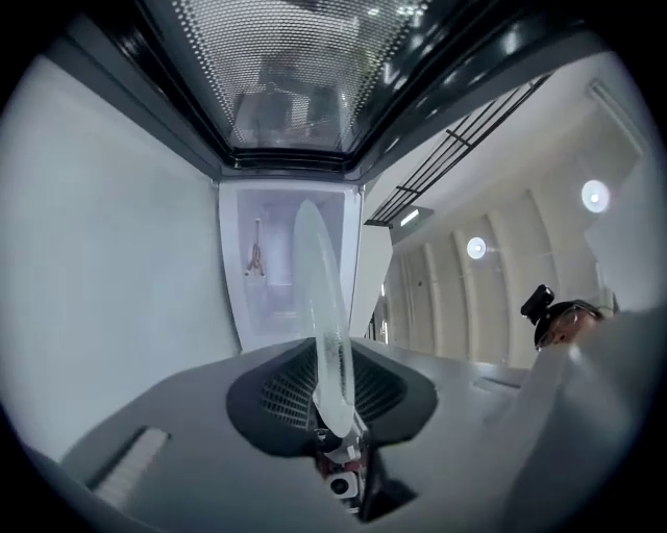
Between the spot at pixel x=462, y=271 and the spot at pixel x=449, y=163, what's closest to the camera?
The spot at pixel x=449, y=163.
Check: the spot at pixel x=219, y=206 nearer than 10 centimetres to camera? Yes or no?
No.
How far does the camera sit from the spot at pixel x=434, y=198?
334 centimetres.
Relative to the camera, is the spot at pixel x=435, y=158 farther off than the spot at pixel x=359, y=359? Yes or no?
Yes.
How far off is the spot at pixel x=461, y=162 from whoever took this picture?
222 centimetres.
